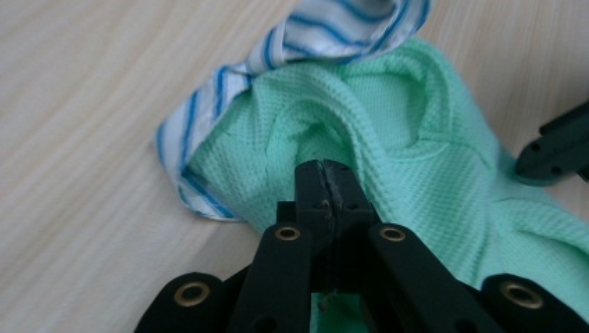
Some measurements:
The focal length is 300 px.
Depth check: which is nearer the camera, the green cloth at (417, 139) or the spot at (17, 15)? Format: JSON

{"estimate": "green cloth at (417, 139)"}

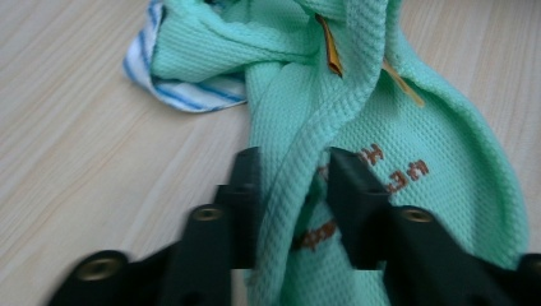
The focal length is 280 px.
Depth check: which is nearer the camera, the spot at (439, 101) or the spot at (500, 61)? Format: JSON

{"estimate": "spot at (439, 101)"}

